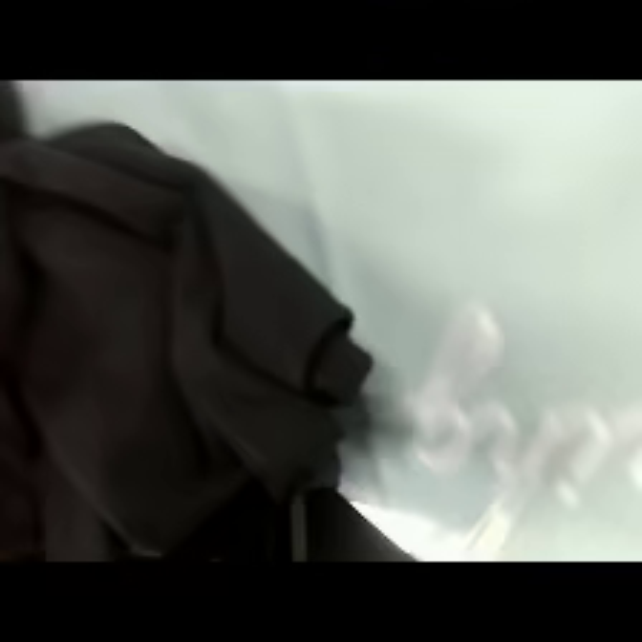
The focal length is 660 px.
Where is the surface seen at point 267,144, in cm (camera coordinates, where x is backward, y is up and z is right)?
(-16.1, 5.2, -0.3)

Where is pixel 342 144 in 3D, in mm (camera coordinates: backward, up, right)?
(-147, 48, 14)

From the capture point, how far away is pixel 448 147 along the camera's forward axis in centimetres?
13.1

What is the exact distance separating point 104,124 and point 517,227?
129 mm

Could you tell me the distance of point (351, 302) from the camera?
0.535 feet

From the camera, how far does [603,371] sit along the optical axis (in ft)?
0.421

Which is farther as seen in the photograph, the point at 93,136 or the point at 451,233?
the point at 93,136

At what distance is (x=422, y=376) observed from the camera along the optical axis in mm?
158

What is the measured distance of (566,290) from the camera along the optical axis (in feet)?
0.417

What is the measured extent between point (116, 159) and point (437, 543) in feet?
0.449

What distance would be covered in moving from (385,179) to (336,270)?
0.027 meters

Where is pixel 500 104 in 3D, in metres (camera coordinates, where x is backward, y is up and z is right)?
(-0.121, 0.047, 0.041)

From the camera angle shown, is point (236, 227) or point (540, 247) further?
point (236, 227)

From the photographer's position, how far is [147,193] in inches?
6.94

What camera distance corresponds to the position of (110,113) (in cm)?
19.7

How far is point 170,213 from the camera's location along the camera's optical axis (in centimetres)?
17.5

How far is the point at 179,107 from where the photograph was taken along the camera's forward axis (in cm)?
17.6

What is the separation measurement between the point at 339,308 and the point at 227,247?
34 mm

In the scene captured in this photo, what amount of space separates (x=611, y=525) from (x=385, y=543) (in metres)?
0.048

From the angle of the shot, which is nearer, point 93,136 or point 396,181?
point 396,181

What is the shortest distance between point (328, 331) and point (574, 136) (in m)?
0.070
